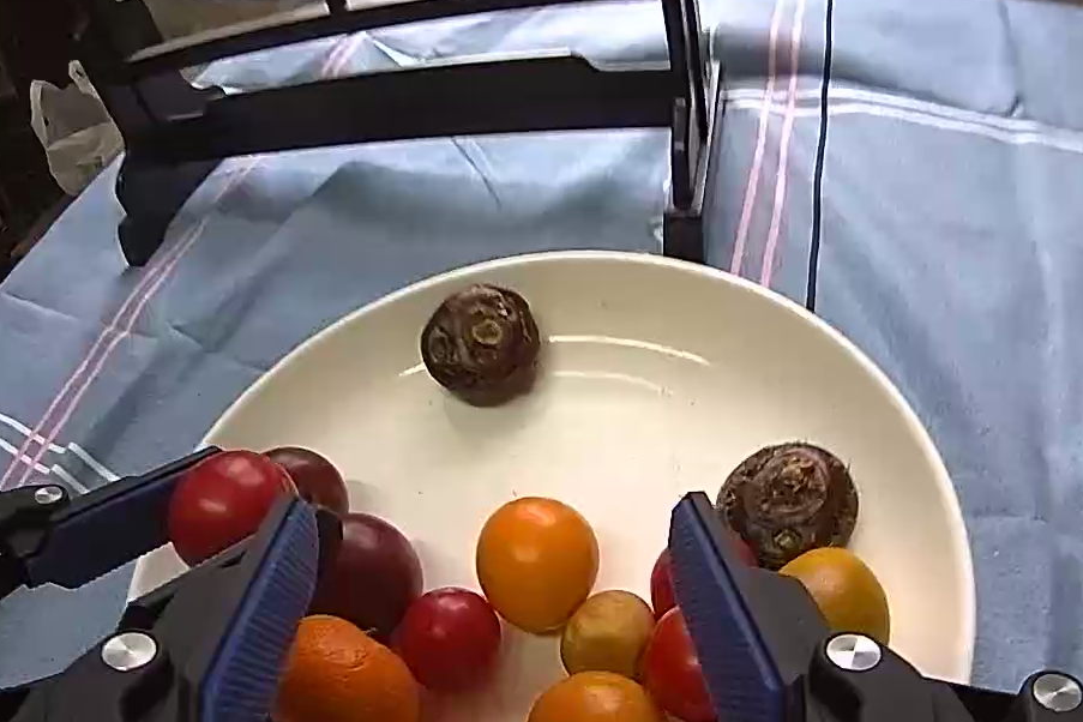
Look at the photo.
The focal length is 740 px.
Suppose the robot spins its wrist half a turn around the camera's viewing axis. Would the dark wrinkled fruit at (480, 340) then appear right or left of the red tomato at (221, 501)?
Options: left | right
left
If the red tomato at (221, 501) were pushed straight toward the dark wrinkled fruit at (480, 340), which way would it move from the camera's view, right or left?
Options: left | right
right
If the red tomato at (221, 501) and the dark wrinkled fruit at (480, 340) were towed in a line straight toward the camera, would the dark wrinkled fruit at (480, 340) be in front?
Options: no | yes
no
